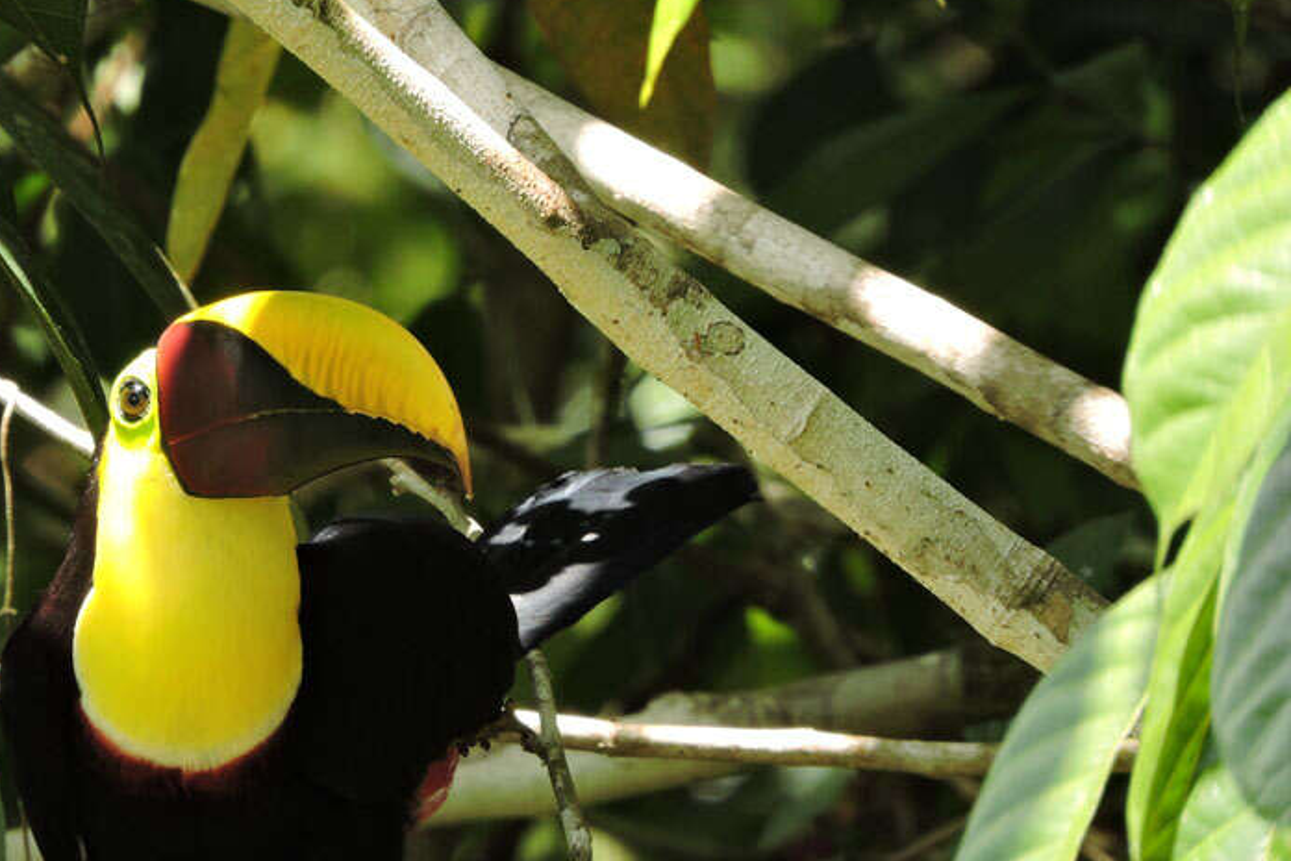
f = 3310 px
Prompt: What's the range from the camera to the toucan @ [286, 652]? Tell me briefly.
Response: Roughly 1.38 m from the viewpoint.

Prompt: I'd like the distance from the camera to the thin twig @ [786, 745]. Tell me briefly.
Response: About 1.28 m from the camera.

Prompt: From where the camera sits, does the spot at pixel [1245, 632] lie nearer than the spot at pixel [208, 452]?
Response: Yep

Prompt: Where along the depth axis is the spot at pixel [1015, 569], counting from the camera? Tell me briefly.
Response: Looks like 1.08 m.

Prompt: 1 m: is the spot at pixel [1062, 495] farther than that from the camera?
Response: Yep

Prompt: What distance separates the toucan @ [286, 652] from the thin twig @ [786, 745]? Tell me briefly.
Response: Looks like 0.22 m.

